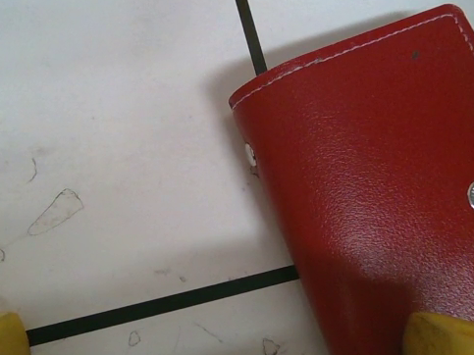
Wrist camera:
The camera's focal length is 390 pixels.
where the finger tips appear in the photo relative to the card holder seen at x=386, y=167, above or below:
below
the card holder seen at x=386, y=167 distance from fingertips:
2.3 in
